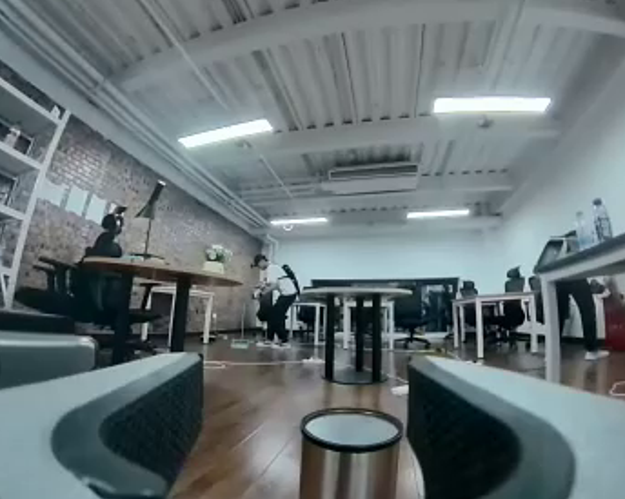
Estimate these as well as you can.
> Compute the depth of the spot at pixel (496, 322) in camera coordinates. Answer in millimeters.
3650 millimeters
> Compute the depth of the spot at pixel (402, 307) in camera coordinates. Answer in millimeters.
4636 millimeters
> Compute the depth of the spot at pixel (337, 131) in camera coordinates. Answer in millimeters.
3426 millimeters
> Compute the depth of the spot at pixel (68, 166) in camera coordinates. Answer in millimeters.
2182 millimeters
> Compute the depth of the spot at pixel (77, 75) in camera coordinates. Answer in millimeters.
1850 millimeters
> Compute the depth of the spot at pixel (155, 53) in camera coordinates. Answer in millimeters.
2177 millimeters
